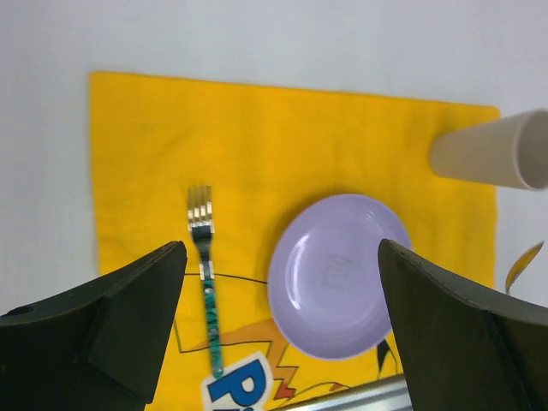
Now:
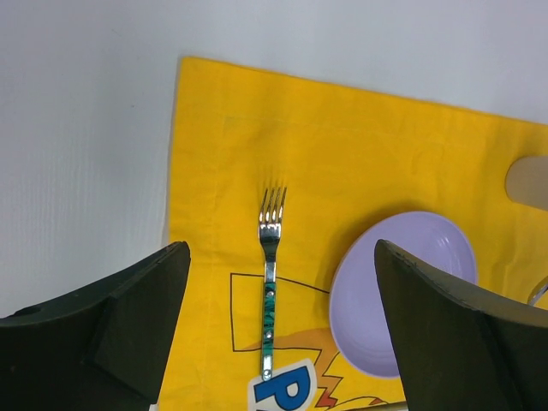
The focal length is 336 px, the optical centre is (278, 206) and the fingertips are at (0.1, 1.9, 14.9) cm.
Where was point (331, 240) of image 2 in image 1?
[263, 231]
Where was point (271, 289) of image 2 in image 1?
[209, 286]
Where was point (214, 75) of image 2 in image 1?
[123, 87]
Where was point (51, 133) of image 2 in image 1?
out of view
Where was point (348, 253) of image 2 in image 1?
[279, 242]
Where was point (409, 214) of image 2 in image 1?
[336, 197]
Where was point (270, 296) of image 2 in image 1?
[209, 293]
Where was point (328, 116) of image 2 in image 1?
[244, 115]
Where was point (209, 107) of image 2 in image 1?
[123, 117]
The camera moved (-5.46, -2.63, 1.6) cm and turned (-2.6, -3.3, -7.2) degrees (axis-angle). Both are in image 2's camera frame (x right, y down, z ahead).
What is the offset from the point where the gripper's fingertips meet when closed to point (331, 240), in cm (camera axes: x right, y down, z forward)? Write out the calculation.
Match in image 1: (263, 231)
Lens distortion: small
Without the rotation = (263, 231) rotated by (2.6, 3.3, 7.2) degrees = (280, 215)
Parallax in x = 280 - 331 = -51 px
Pixels from centre = 280 - 278 = 2 px
Depth = (focal length · move right - pixels from centre · move ahead) / parallax = (336 · (-5.46) - 2 · 1.6) / (-51) = (-1834.56 - 3.2) / (-51) = -1837.76 / (-51) = 36.0 cm
Right of the camera = (x - centre x) · depth / focal length = (331 - 278) · 36.0 / 336 = 5.7 cm
Down from the camera = (y - centre y) · depth / focal length = (240 - 206) · 36.0 / 336 = 3.6 cm
Offset = (right, down, depth) - fingertips = (5.7, 3.6, 36.0) - (0.1, 1.9, 14.9) = (5.6, 1.7, 21.1) cm
Between the fingers? no
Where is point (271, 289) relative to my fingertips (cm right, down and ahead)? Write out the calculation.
Match in image 1: (209, 286)
Lens distortion: small
Without the rotation = (209, 286) rotated by (2.6, 3.3, 7.2) degrees = (221, 261)
Parallax in x = 221 - 271 = -50 px
Pixels from centre = 221 - 278 = -57 px
Depth = (focal length · move right - pixels from centre · move ahead) / parallax = (336 · (-5.46) - (-57) · 1.6) / (-50) = (-1834.56 - (-91.2)) / (-50) = -1743.36 / (-50) = 34.9 cm
Right of the camera = (x - centre x) · depth / focal length = (271 - 278) · 34.9 / 336 = -0.7 cm
Down from the camera = (y - centre y) · depth / focal length = (289 - 206) · 34.9 / 336 = 8.6 cm
Offset = (right, down, depth) - fingertips = (-0.7, 8.6, 34.9) - (0.1, 1.9, 14.9) = (-0.8, 6.7, 20.0) cm
Between the fingers? no
